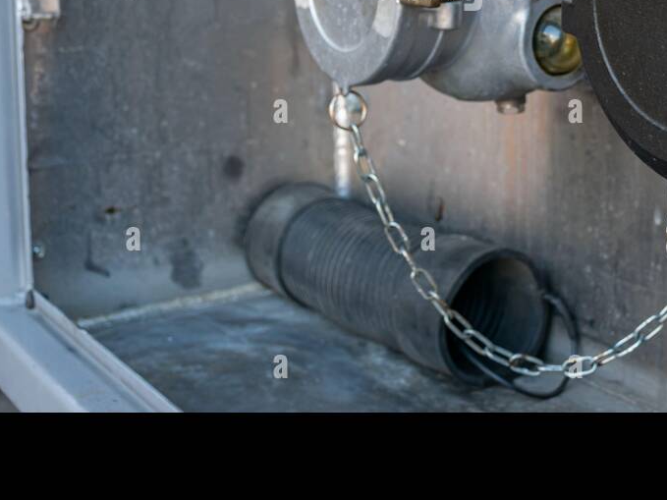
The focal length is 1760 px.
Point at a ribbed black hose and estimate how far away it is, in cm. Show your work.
Position in the image: (379, 284)
Edges: (250, 228), (545, 333)
Size in the image = sqrt((545 - 250)**2 + (333 - 228)**2) = 313 px
True size ~ 32.1 cm
Distance = focal length * true size / size in the image = 1760 * 32.1 / 313 = 180.5 cm
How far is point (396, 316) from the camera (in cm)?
175.6
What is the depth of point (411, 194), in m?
1.943
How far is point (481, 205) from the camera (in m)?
1.852
